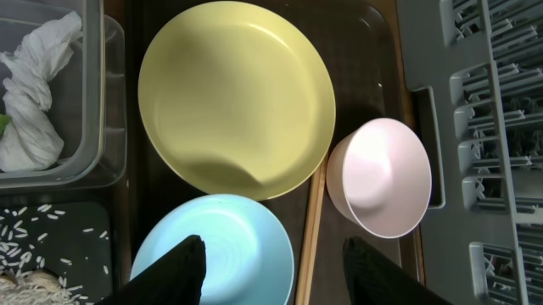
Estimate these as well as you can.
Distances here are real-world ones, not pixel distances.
What distance is there between the spot at column 380, row 166 and the spot at column 439, row 189? 80 mm.
Give the depth of the spot at column 340, row 272 relative to the camera. 297 mm.
Report the depth value at the spot at column 440, row 206. 331 mm.
